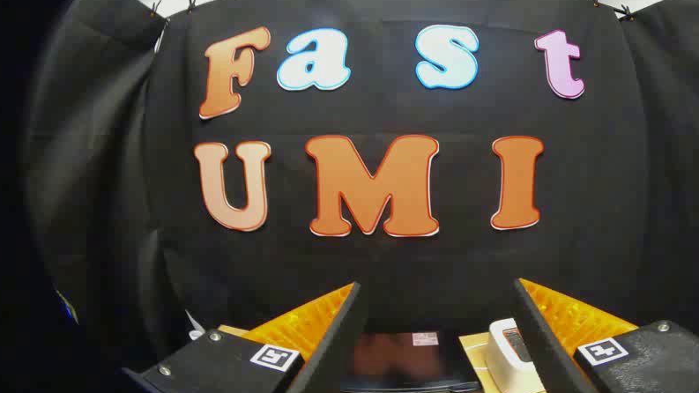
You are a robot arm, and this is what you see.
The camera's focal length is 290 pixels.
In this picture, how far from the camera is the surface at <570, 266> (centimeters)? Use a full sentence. Looking through the camera, the surface at <570, 266> is about 70.8cm away.
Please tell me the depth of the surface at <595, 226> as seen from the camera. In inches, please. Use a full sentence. The depth of the surface at <595, 226> is 27.0in.
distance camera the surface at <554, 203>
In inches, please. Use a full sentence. In camera coordinates, the surface at <554, 203> has a depth of 27.8in.
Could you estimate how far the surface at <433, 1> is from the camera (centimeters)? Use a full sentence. Measured from the camera, the surface at <433, 1> is 72.3cm away.
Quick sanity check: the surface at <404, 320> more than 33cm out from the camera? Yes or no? Yes
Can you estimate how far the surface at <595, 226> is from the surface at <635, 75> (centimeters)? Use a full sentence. The 3D distance between the surface at <635, 75> and the surface at <595, 226> comes to 74.9cm.
